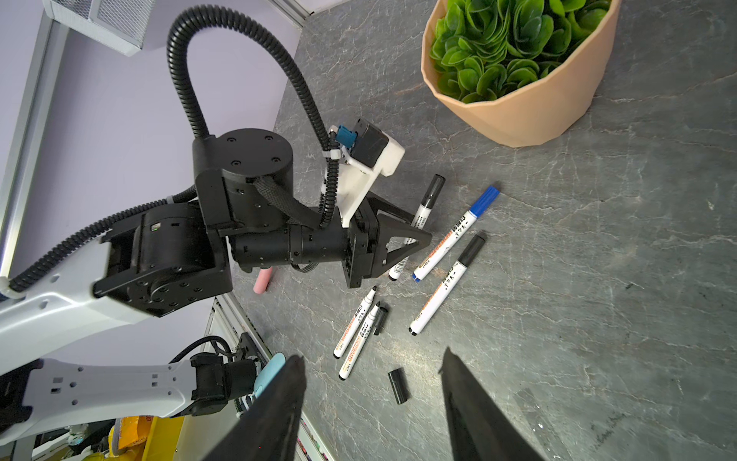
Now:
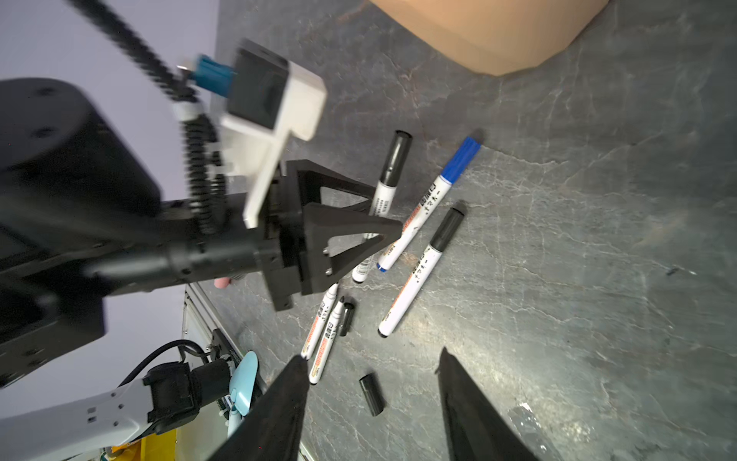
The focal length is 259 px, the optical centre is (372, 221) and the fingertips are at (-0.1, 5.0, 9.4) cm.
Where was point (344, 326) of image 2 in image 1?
[378, 327]
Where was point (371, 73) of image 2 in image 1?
[418, 133]
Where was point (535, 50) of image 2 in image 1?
[539, 135]
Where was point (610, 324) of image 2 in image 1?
[590, 323]
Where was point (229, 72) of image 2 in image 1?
[353, 133]
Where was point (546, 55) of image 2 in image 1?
[546, 139]
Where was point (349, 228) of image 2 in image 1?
[403, 232]
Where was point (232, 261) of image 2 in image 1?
[326, 249]
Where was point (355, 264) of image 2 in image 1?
[398, 260]
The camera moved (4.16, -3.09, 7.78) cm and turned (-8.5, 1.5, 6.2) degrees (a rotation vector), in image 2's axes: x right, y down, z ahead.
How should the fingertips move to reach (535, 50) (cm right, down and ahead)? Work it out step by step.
In image 1: (539, 135)
Lens distortion: small
With the camera's turn undone = (539, 135) rotated by (8.5, -1.5, -6.2) degrees = (528, 73)
Disparity in y = 73 - 50 = 23 px
Pixels from centre = 73 - 221 = -148 px
Depth = (focal length * move down - pixels from centre * move ahead) / disparity = (259 * (-3.09) - (-148) * 7.78) / 23 = (-800.31 - (-1151.44)) / 23 = 351.13 / 23 = 15.3 cm
Right of the camera: about 9.6 cm
Down from the camera: about -9.5 cm
Offset = (right, down, depth) - fingertips = (9.6, -9.5, 15.3) - (-0.1, 5.0, 9.4) = (9.7, -14.5, 5.9) cm
Between the fingers? no
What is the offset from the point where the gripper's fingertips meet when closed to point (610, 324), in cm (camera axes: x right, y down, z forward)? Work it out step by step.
In image 1: (590, 323)
Lens distortion: small
With the camera's turn undone = (590, 323) rotated by (8.5, -1.5, -6.2) degrees = (578, 257)
Disparity in y = 257 - 324 = -67 px
Pixels from centre = 257 - 221 = 36 px
Depth = (focal length * move down - pixels from centre * move ahead) / disparity = (259 * (-3.09) - 36 * 7.78) / (-67) = (-800.31 - 280.08) / (-67) = -1080.39 / (-67) = 16.1 cm
Right of the camera: about 14.8 cm
Down from the camera: about 6.0 cm
Offset = (right, down, depth) - fingertips = (14.8, 6.0, 16.1) - (-0.1, 5.0, 9.4) = (14.9, 1.0, 6.7) cm
Between the fingers? no
